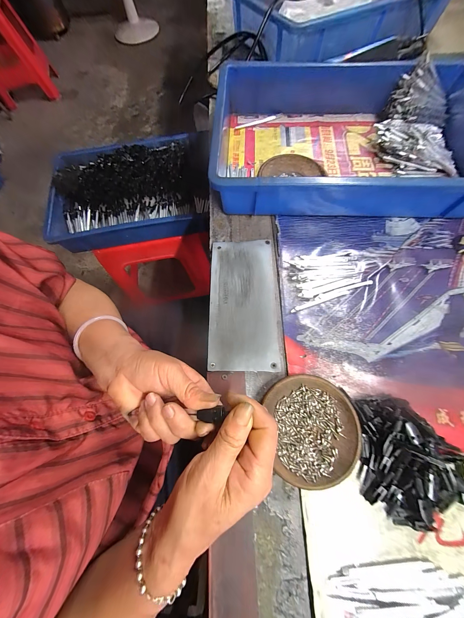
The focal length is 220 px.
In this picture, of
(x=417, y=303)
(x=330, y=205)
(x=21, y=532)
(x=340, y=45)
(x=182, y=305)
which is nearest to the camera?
(x=21, y=532)

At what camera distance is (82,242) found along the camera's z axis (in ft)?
1.710

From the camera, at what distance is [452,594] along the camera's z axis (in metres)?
0.210

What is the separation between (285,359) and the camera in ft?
0.970

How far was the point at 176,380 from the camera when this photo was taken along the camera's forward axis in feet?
0.667

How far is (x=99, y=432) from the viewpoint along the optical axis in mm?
260

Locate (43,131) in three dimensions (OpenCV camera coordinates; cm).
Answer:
(-121.8, -114.7, 140.5)

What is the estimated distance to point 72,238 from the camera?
0.507 m

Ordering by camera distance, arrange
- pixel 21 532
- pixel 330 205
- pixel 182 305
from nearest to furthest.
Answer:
pixel 21 532 < pixel 330 205 < pixel 182 305

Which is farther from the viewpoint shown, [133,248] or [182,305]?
[182,305]

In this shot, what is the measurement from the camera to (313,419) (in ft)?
0.857

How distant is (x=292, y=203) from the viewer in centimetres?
34.3

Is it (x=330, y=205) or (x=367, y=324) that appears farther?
(x=330, y=205)

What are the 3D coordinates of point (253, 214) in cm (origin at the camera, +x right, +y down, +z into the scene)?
(3.5, -15.9, 36.3)

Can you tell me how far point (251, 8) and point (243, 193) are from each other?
0.479 m

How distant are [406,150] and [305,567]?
23.59 inches

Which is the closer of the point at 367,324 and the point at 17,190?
the point at 367,324

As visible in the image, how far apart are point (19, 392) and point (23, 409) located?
0.017 m

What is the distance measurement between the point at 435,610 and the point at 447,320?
12.09 inches

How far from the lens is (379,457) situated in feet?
0.797

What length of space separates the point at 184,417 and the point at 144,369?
5.9cm

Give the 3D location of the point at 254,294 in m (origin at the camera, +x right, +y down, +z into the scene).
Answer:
(0.033, -0.021, 0.318)

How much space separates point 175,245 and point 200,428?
49.7cm
